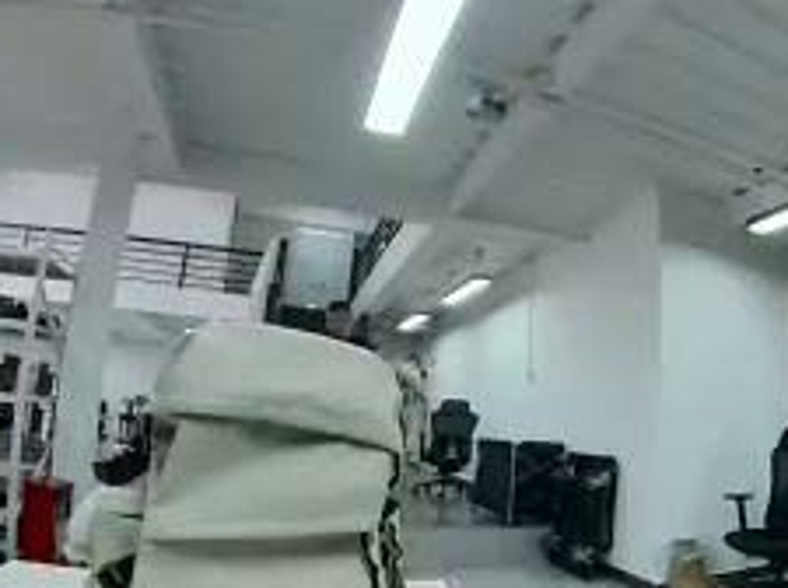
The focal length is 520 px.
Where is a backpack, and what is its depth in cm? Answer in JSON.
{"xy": [260, 505], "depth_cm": 50.4}
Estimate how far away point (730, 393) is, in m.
3.560
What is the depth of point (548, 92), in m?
2.474
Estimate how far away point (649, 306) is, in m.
3.529
